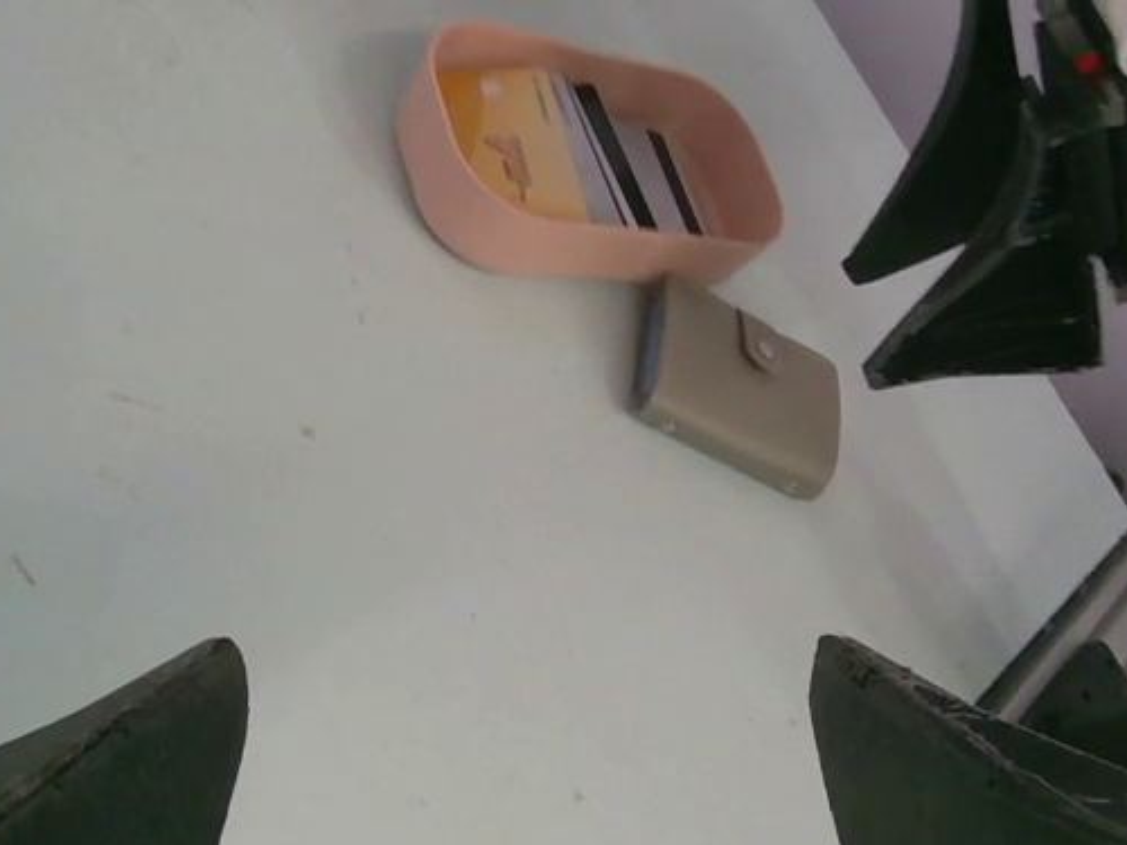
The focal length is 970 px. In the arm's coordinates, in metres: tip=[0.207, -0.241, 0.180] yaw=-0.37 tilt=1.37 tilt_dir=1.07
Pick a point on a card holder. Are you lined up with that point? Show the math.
Card holder: pixel (733, 388)
Going straight down, the gripper lands at: (226, 826)
Error right in the picture ≈ 0.193 m
Error up in the picture ≈ 0.204 m
Picture right, in the arm's axes = (cos(yaw), sin(yaw)) = (cos(-0.37), sin(-0.37)) = (0.932, -0.362)
Picture up, in the arm's axes = (-sin(yaw), cos(yaw)) = (0.362, 0.932)
Move = error right · picture right + error up · picture up = 0.193 · (0.932, -0.362) + 0.204 · (0.362, 0.932) = (0.254, 0.120) m
Target = tip + move = (0.207, -0.241) + (0.254, 0.120) = (0.461, -0.121) m
Length of the move = √(0.254² + 0.120²) = 0.281 m
Lined up (within 0.02 m)? 0.281 ≥ 0.02, so no
